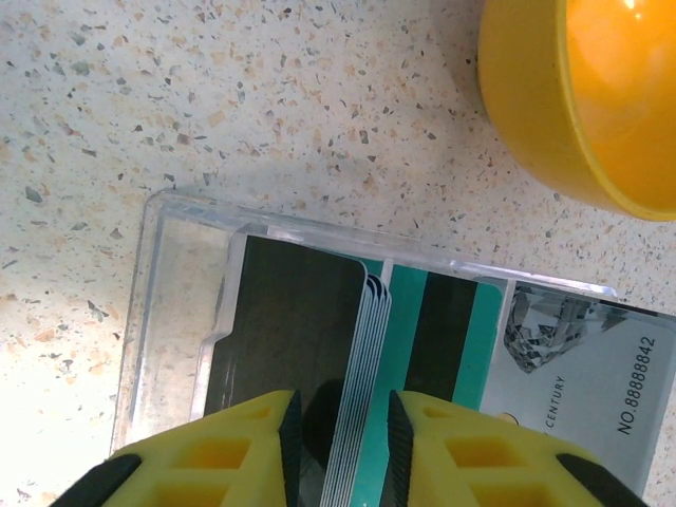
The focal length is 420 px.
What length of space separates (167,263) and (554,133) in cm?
11.4

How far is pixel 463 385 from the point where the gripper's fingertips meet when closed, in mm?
33

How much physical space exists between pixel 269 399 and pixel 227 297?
2.17 inches

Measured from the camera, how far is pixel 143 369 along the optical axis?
12.4 cm

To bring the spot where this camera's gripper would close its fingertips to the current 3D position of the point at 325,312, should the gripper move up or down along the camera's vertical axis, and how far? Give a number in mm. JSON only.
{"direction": "up", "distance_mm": 23}

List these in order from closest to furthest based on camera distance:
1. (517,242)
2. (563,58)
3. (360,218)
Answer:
(563,58)
(360,218)
(517,242)

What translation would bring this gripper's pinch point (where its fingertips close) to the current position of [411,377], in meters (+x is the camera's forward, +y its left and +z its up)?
(0.005, -0.016, 0.006)

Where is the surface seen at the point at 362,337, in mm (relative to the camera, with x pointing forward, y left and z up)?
(85, -5, -16)

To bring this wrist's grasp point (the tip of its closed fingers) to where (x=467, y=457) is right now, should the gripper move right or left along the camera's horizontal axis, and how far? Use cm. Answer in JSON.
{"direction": "right", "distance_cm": 2.1}

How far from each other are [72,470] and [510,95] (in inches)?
6.62

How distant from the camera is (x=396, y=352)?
9.6cm

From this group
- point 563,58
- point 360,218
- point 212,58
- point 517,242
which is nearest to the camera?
point 563,58

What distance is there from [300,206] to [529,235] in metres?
0.11

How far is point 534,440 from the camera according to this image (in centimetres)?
6.6

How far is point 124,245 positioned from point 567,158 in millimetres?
125

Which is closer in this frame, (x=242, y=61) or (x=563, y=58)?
(x=563, y=58)

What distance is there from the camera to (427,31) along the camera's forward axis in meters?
0.15

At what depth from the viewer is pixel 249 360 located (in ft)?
0.36

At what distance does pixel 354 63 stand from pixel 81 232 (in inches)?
3.86

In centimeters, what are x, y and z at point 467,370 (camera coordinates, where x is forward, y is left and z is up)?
(10.6, -3.3, -2.9)

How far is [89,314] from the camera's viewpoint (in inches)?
4.56

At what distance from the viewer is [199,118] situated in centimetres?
12.0

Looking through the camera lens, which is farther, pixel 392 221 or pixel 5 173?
pixel 392 221

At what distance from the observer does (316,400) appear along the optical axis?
9.1 cm

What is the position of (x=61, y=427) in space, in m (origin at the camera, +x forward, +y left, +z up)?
(0.117, 0.080, -0.049)

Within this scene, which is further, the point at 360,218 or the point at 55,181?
the point at 360,218

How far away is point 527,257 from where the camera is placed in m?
0.18
